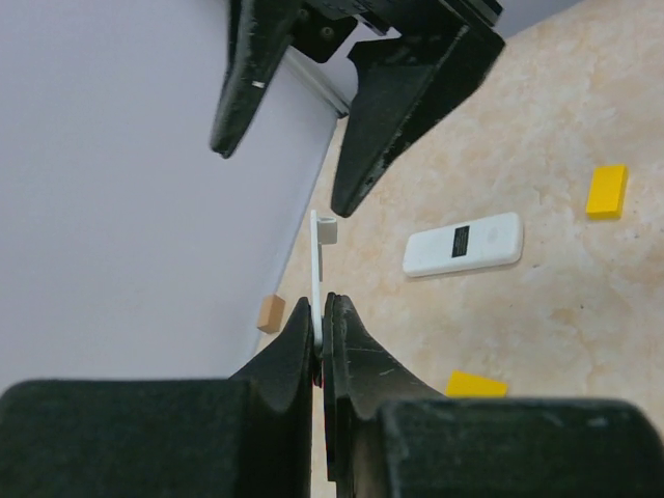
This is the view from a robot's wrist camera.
* **the spot at [236, 255] behind the spot at [529, 210] (depth) (centimetres):** 23.8
* **the spot at [514, 149] depth (from camera) (centimetres):** 51.1
* **the spot at [368, 255] distance from viewpoint (centimetres):** 59.4
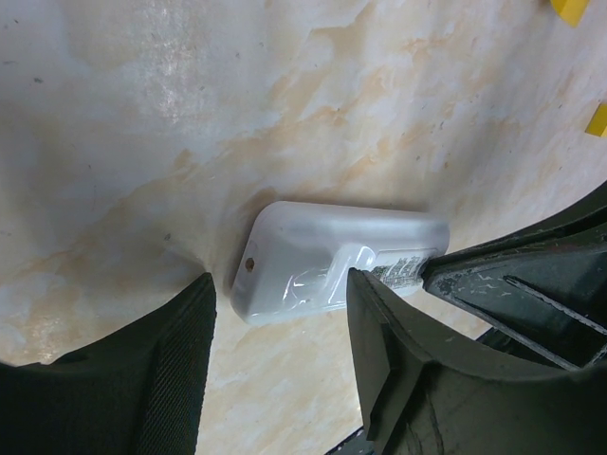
* **the spot at [45, 298] behind the spot at [26, 22] (depth) (centimetres):** 3.1
* **the spot at [400, 47] depth (from camera) (centimetres):** 15.7
* **the spot at [569, 155] distance from viewpoint (centimetres):** 35.5
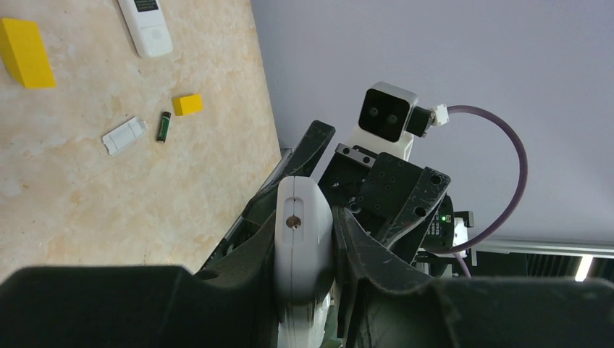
* **the spot at [512, 226] behind the spot at [354, 282] (depth) (centimetres):** 75.4
* **the spot at [37, 75] depth (from camera) (centimetres):** 26.3
* **the spot at [156, 165] distance from viewpoint (centimetres):** 41.1
